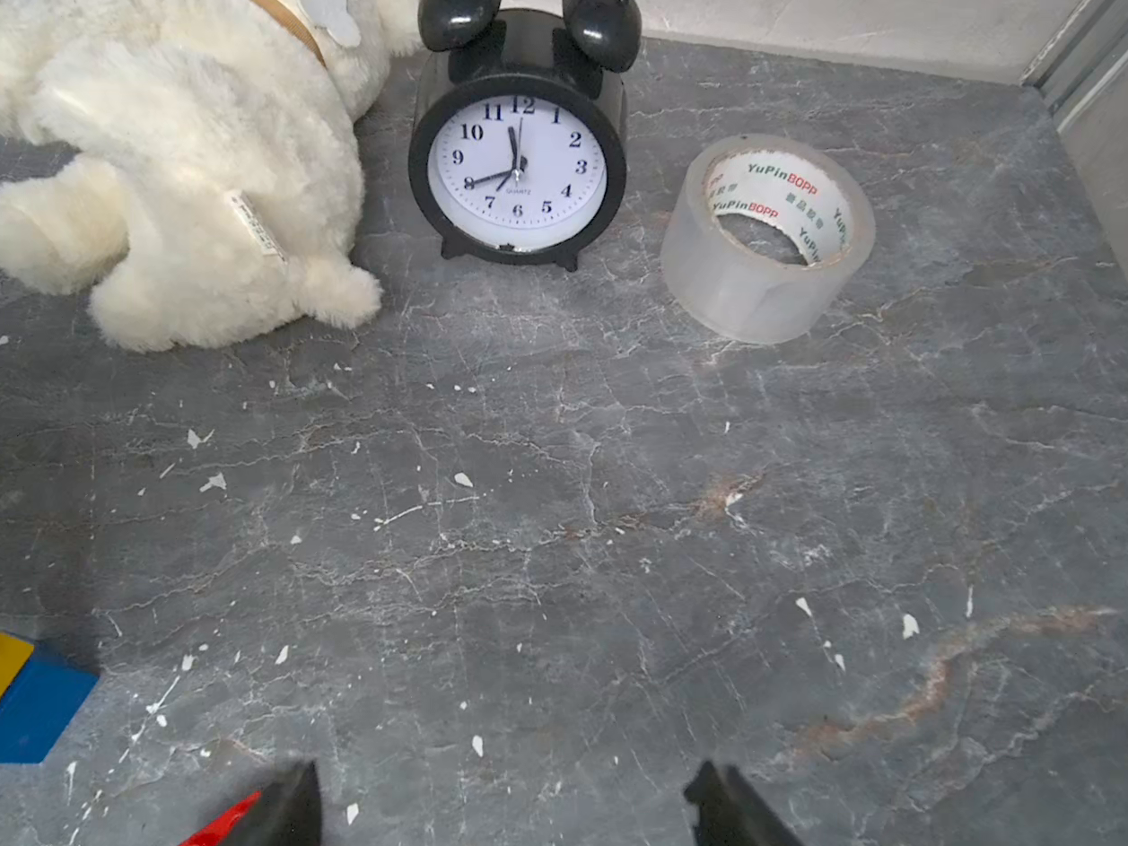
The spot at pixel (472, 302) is 0.0 centimetres above the floor.
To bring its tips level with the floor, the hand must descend 15.2 centimetres.
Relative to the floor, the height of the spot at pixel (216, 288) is 5.6 centimetres.
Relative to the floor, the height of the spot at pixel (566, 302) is 0.0 centimetres.
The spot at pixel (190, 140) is 10.7 centimetres above the floor.
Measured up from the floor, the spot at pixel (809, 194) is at 3.3 centimetres.
